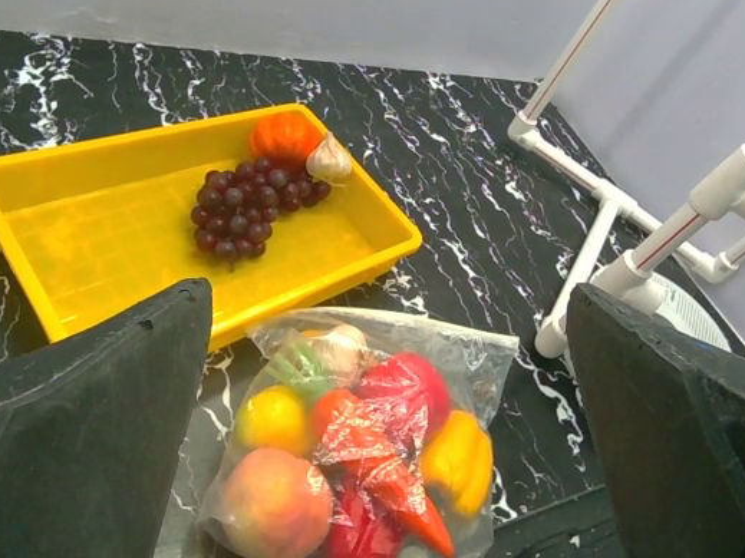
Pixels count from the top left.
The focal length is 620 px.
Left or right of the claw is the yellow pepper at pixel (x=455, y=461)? Right
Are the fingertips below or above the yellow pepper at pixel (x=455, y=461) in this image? Above
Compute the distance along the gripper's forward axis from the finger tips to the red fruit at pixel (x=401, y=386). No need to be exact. 13 centimeters
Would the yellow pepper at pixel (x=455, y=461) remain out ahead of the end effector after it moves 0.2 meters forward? Nope
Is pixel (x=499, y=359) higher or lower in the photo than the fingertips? Lower
